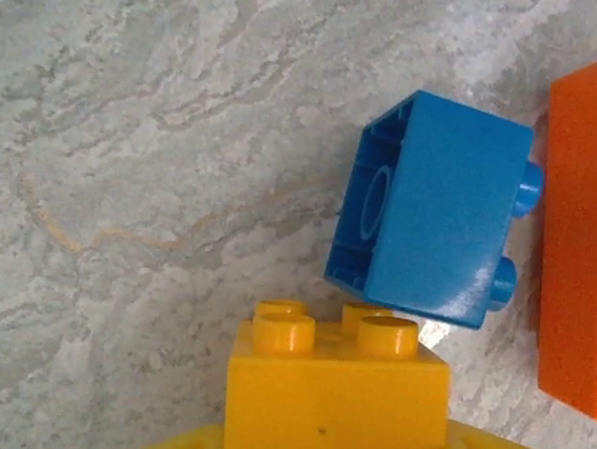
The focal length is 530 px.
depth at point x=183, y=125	10.2cm
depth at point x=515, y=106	11.0cm
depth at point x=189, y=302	10.2cm
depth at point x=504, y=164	7.7cm
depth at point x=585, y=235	9.5cm
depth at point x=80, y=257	10.0cm
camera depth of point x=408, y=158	7.7cm
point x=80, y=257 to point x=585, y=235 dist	9.3cm
